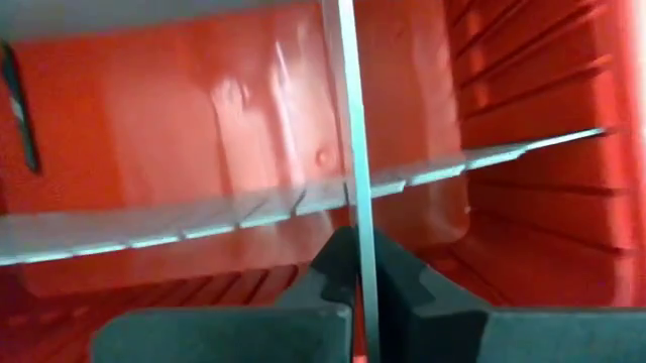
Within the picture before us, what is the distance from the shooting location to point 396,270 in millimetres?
72

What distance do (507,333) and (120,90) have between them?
16.01 inches

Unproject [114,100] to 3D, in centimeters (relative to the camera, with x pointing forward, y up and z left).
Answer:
(34.4, 8.7, 22.8)

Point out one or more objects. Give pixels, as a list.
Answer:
- grey divider (347, 131)

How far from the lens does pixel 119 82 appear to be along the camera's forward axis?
1.123 feet

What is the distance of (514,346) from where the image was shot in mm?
36

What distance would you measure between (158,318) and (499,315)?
0.119ft

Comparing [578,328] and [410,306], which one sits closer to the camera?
[578,328]

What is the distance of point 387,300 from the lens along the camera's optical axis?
73 mm

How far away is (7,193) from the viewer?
35.0 centimetres

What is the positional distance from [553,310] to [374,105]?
0.318 metres

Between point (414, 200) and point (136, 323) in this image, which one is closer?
point (136, 323)

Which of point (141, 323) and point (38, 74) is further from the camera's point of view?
point (38, 74)

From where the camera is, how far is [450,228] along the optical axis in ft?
1.092

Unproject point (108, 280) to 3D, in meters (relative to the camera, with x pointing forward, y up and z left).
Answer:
(0.350, -0.107, 0.239)

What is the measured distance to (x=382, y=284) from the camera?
0.075m

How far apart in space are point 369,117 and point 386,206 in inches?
3.67

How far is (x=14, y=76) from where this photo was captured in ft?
1.127
